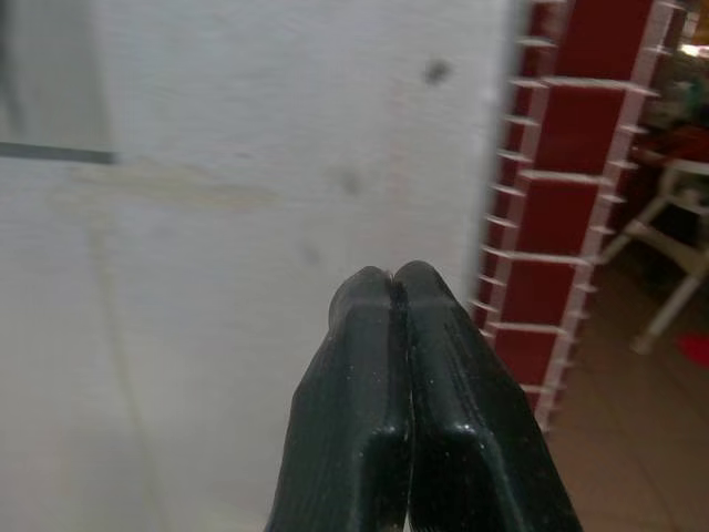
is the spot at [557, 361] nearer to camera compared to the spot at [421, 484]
No
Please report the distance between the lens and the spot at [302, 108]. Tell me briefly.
About 0.30 m.
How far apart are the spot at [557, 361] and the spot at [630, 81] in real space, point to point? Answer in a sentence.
It comes to 0.18 m.
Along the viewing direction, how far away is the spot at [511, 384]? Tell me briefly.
About 0.07 m.
